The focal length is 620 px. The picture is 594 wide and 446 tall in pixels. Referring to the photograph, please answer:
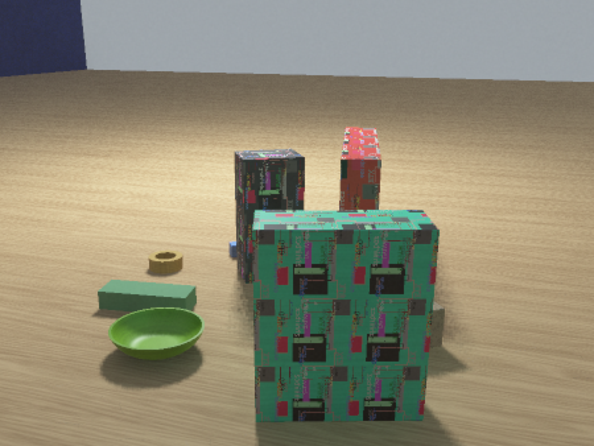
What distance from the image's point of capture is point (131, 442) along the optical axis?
0.54 m

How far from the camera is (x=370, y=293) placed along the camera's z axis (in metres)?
0.53

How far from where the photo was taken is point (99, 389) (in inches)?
24.22

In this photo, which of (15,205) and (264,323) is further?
(15,205)

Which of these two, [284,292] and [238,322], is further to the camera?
[238,322]

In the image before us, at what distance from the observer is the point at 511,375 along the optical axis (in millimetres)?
650

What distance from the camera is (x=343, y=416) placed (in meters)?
0.57

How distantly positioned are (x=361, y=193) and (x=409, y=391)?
356mm

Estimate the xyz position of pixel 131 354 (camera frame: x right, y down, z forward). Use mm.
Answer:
(-175, 139, 650)

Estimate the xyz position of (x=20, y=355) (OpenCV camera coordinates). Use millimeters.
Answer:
(-305, 147, 680)

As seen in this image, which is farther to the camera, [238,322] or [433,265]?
[238,322]

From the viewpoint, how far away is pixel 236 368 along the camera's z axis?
0.66 metres

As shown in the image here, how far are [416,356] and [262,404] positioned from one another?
0.478 feet

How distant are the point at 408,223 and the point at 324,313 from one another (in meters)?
0.10

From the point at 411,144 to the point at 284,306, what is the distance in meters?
1.57

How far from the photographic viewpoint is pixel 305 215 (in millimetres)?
553

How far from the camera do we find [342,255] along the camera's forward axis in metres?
0.52
